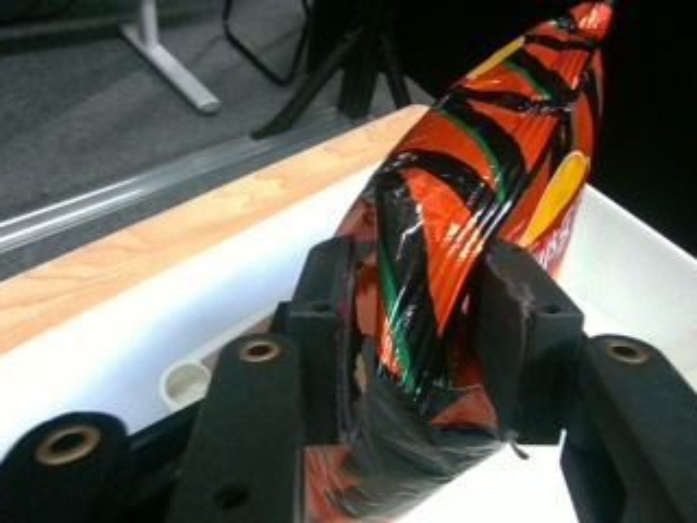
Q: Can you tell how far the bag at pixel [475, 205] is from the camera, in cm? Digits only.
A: 9.7
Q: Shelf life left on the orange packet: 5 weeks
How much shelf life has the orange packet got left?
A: The orange packet has 5 weeks of shelf life left.
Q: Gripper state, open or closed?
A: It's closed on the packet.
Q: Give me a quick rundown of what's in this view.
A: A black two-jaw gripper is holding a shiny orange packet with black, green and yellow markings over a white container. There's a strip of light wood alongside it. Grey carpet and the feet of some furniture or stands show in the background.
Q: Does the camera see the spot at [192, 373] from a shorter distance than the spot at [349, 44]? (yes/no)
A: Yes.
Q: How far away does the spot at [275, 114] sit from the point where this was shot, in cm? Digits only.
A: 150.5
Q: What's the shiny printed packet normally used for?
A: Packaging snack food
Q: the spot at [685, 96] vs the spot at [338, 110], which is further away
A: spot at [338, 110]
